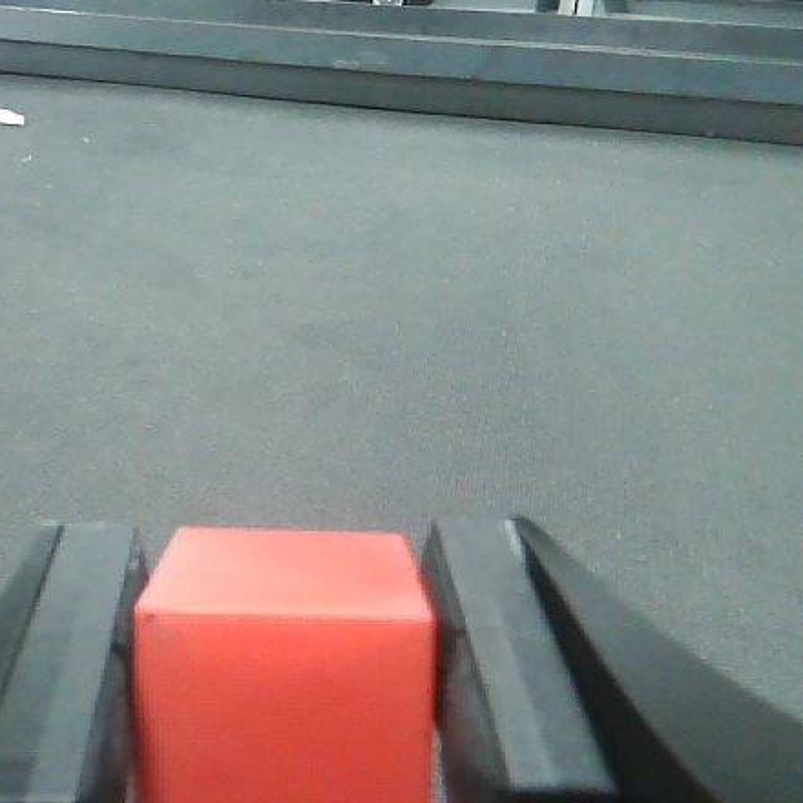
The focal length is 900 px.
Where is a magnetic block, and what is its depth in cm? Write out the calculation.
Location: (283, 674)
Edges: (135, 665), (433, 665)
Size in the image = 433 - 135 = 298 px
Actual size ≈ 3.1 cm
Distance = focal length · actual size / size in the image = 900 · 3.1 / 298 = 9.4 cm
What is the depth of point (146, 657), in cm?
9.6
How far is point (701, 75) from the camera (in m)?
0.874
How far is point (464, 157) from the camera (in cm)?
88.0
